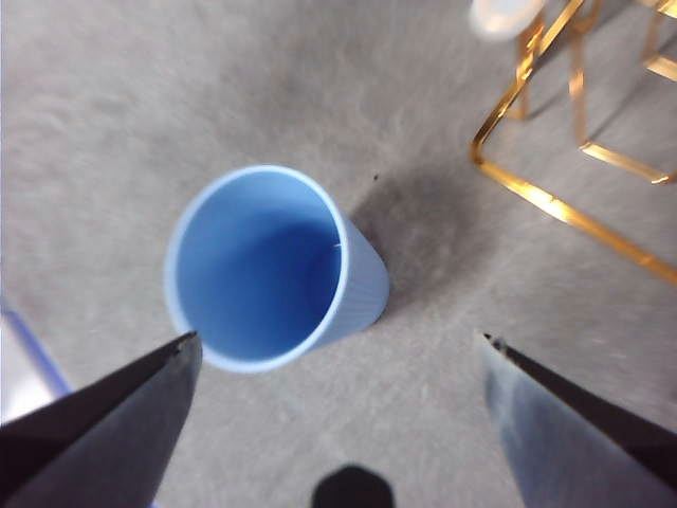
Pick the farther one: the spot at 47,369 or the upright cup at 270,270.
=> spot at 47,369
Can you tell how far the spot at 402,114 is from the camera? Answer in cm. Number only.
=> 29.7
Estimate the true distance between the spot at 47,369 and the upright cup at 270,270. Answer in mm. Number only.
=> 222
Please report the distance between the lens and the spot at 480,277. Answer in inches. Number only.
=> 10.4
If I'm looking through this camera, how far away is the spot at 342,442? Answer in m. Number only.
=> 0.276
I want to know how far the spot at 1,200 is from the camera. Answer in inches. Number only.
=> 16.2
